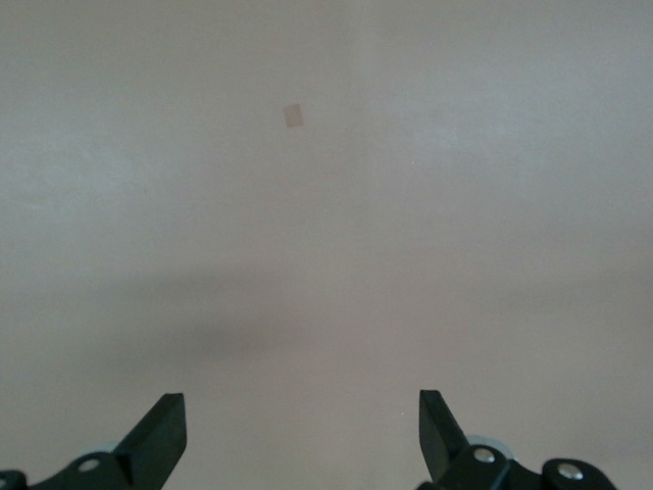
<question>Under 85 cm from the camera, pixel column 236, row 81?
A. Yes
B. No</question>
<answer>A</answer>
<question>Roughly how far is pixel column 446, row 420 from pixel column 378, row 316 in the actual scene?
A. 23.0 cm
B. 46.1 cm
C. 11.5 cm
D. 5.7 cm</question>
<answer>B</answer>
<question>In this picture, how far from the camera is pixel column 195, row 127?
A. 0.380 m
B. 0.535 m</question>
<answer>B</answer>
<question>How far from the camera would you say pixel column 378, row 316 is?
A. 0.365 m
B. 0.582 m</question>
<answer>B</answer>
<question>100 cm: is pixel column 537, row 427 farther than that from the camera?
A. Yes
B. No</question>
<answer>B</answer>
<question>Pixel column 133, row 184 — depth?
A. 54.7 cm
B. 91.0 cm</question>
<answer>A</answer>
